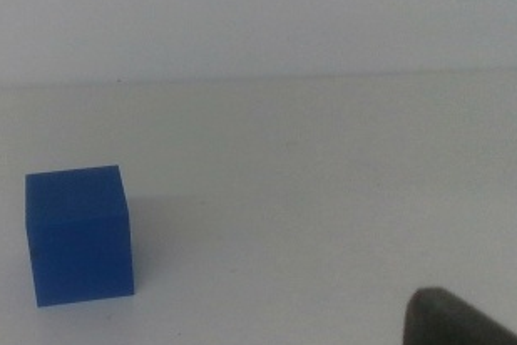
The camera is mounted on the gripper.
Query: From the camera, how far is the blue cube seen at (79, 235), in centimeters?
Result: 36.1
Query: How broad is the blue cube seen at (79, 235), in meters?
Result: 0.048
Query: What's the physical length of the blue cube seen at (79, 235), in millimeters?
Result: 67
